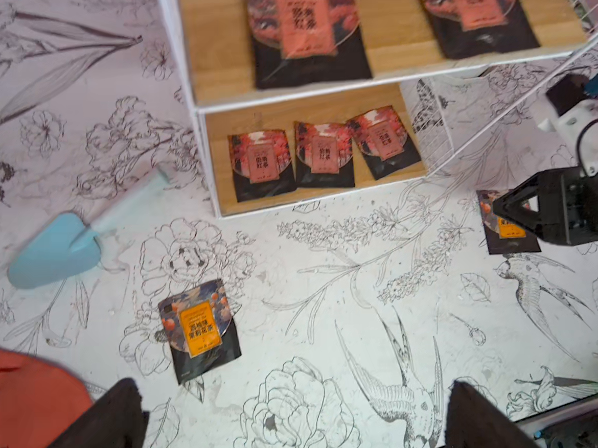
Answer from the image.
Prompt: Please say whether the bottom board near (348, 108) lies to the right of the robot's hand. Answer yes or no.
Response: Yes.

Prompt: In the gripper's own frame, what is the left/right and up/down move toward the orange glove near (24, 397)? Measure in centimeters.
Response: In gripper coordinates, pointing the fingers straight at the orange glove near (24, 397) calls for a shift of 28.0 cm to the left and 23.8 cm down.

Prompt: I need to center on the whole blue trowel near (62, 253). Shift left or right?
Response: It's left for the whole blue trowel near (62, 253).

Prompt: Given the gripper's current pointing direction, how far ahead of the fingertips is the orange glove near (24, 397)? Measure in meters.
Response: It's 0.170 m.

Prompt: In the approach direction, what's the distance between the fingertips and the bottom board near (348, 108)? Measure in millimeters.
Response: Roughly 434 mm ahead of the tips.

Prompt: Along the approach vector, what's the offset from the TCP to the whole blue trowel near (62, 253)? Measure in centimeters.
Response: 27.2 cm ahead.

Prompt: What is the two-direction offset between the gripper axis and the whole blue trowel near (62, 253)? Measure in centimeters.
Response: It's 27.2 cm to the left and 13.9 cm down.

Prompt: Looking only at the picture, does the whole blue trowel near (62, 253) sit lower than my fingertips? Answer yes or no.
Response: No.

